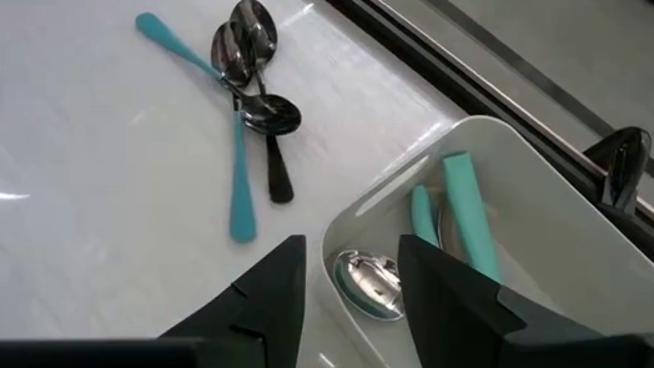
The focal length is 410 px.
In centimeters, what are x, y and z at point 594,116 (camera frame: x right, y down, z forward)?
(96.9, -24.4, 146.1)

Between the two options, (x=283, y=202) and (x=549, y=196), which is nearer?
(x=549, y=196)

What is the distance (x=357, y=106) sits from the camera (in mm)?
324

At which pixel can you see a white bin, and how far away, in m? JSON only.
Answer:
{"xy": [551, 226], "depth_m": 0.242}

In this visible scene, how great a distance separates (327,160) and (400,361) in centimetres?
14.4

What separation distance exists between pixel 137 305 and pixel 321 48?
0.791ft

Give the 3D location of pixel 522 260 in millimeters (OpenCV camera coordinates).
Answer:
(132, 51, 273)

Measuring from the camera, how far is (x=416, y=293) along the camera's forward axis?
0.092 metres

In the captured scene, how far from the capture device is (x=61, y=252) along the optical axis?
250 millimetres

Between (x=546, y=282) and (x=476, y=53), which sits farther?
(x=476, y=53)

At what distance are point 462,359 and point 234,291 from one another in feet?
0.139

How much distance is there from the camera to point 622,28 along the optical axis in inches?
66.28

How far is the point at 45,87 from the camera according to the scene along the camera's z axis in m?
0.297

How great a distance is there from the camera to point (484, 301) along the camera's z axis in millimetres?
69

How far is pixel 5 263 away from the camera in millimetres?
244

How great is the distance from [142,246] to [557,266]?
26.3 centimetres

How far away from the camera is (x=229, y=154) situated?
0.962 ft

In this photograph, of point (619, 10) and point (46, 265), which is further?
point (619, 10)
